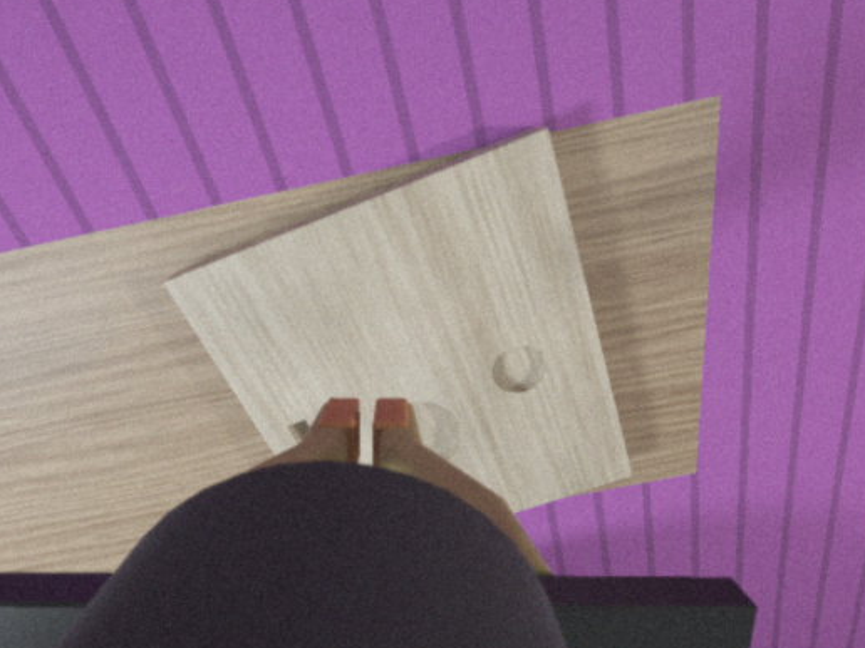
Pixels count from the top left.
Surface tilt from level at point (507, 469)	0 deg
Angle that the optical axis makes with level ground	62 deg
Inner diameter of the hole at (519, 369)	3 cm
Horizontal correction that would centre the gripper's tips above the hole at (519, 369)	7 cm
